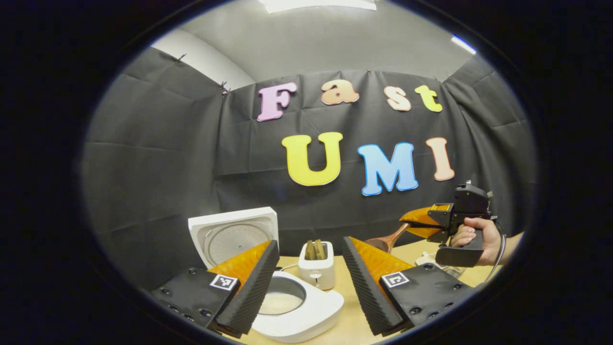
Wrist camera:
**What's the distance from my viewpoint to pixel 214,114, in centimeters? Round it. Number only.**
93

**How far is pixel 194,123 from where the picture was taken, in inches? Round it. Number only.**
30

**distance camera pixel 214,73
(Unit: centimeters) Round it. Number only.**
122

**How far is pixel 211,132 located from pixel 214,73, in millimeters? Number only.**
1237

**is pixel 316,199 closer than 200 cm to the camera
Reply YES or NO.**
YES

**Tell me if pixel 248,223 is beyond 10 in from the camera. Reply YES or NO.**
YES

